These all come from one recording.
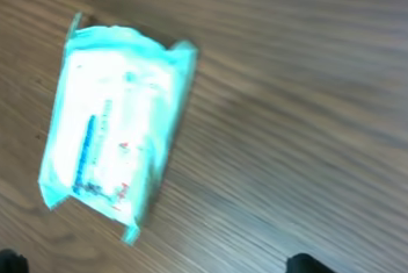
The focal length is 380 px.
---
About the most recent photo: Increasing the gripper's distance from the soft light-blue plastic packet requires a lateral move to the right.
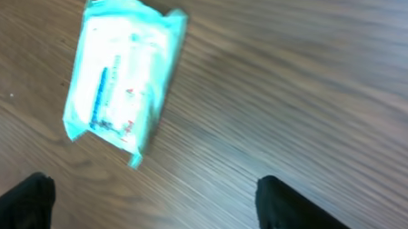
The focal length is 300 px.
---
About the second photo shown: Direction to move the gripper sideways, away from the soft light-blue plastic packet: right.
